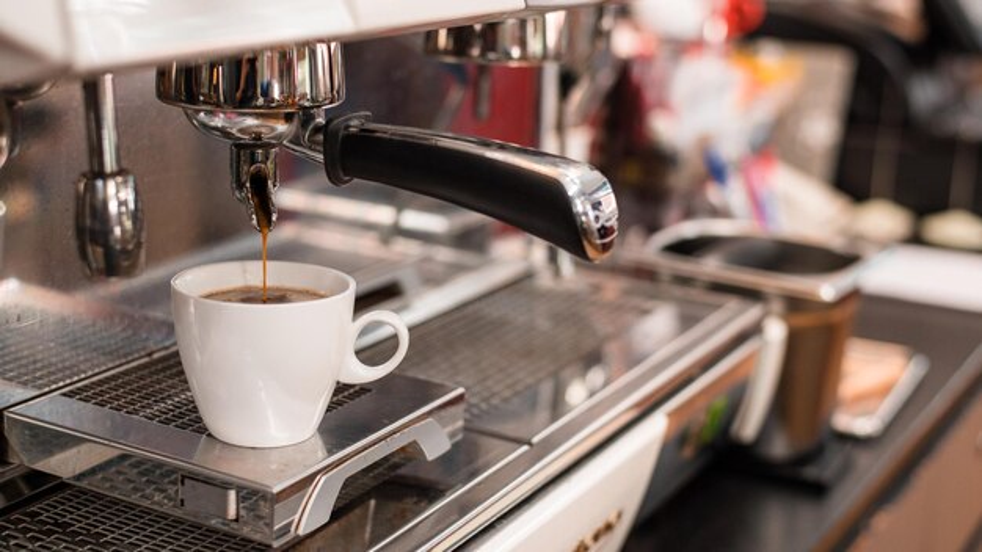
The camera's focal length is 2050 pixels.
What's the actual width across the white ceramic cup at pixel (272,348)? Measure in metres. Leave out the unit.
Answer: 0.067
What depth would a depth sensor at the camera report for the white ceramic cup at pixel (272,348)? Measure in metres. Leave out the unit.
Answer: 0.743
